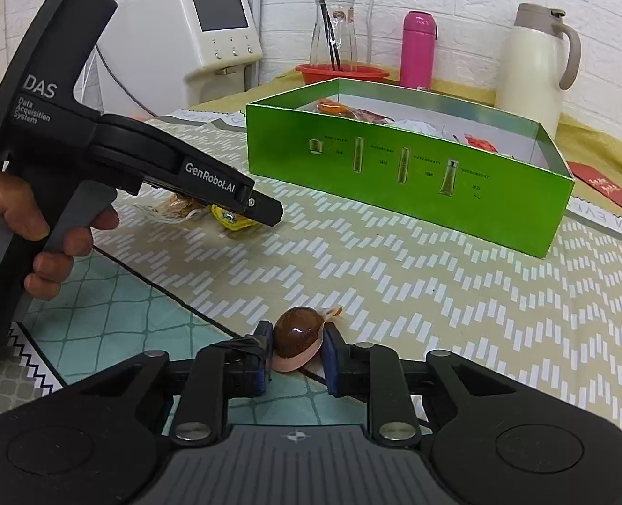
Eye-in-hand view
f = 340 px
(1) Along the viewing direction, how far away is pixel (104, 84)? I need it in inches. No need to be exact. Leave out the unit.
Solution: 31
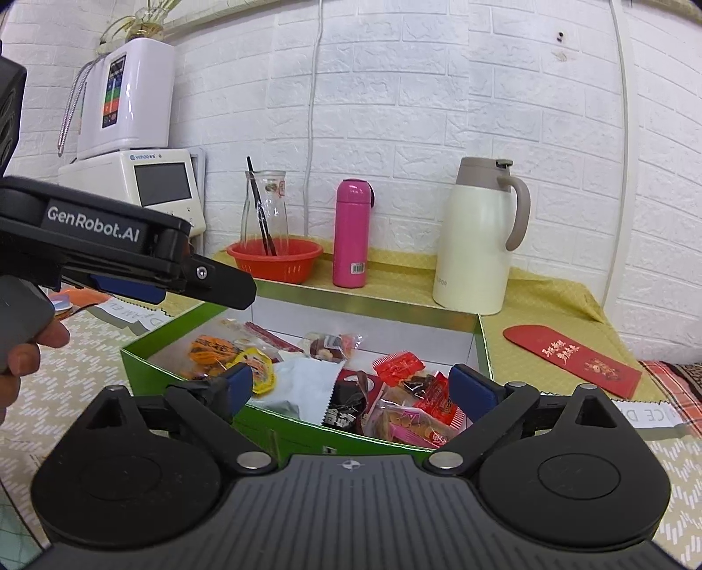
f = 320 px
(2) Along the viewing direction, how far away is pixel (270, 113)? I need it in inches. No need to be exact. Leave out the unit.
Solution: 26
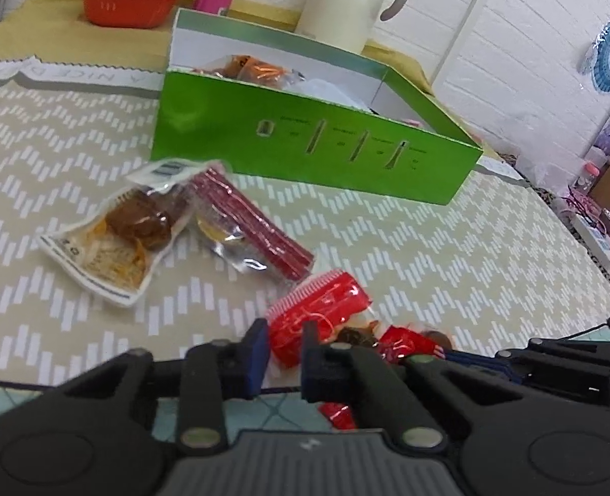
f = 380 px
(3) Along the viewing direction, how far away is pixel (606, 374)? I need it in inches. No need to be exact. Leave out the unit.
Solution: 5
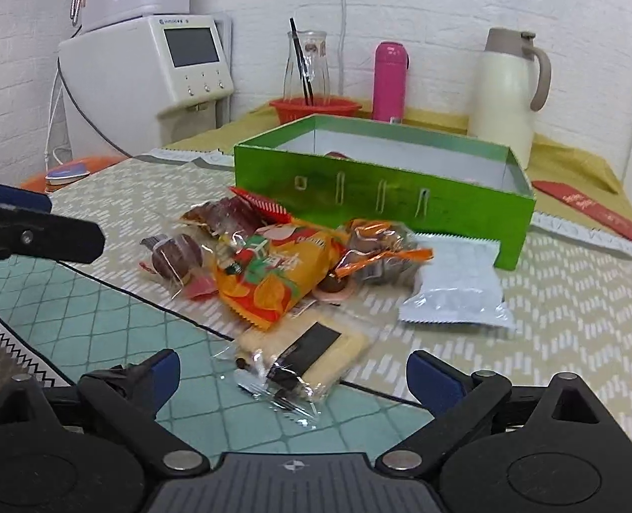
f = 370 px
(4) Along the viewing direction, how far away is pixel (460, 100)? I need it in inches. No need to be exact. Leave out the unit.
Solution: 27
